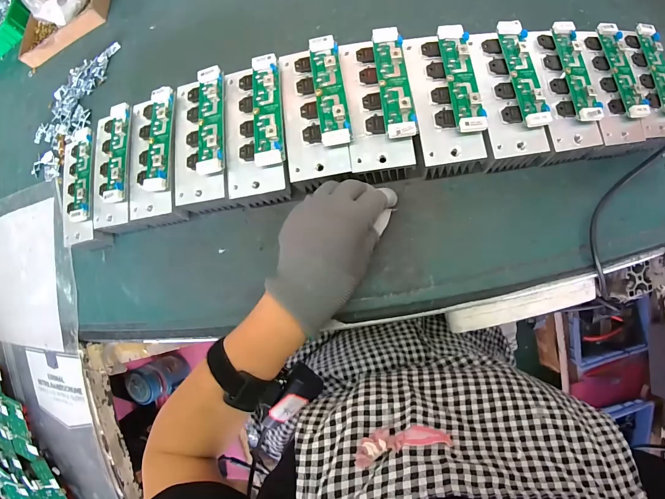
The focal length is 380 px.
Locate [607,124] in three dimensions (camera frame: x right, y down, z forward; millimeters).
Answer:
(260, -112, 277)

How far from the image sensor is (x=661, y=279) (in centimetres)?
32.0

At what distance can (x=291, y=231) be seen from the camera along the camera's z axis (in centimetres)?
30.6

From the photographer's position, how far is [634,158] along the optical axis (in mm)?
309

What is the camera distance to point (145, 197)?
35.7cm

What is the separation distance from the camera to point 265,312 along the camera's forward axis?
30.5cm

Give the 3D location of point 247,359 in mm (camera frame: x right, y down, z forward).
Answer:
(-70, 90, 296)

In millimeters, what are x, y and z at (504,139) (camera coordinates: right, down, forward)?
(149, -94, 296)

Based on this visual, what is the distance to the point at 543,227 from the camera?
1.087 ft

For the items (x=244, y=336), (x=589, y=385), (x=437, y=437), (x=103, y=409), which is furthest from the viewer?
(x=589, y=385)

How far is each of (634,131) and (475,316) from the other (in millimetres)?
257

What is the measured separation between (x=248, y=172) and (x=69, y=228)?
24.6 cm

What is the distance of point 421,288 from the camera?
0.350m

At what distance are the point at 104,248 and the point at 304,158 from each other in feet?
0.965

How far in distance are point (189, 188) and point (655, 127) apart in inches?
18.67

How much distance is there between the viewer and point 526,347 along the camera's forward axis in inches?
39.41

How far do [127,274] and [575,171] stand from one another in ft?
1.691

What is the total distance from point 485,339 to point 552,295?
136 millimetres

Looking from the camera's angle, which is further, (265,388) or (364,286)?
(364,286)

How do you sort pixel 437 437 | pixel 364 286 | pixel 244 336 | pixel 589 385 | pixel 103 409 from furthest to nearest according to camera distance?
1. pixel 589 385
2. pixel 103 409
3. pixel 364 286
4. pixel 244 336
5. pixel 437 437

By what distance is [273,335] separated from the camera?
0.297 metres

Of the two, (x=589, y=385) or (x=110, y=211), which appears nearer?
(x=110, y=211)

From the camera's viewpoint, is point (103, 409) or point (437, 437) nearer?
point (437, 437)
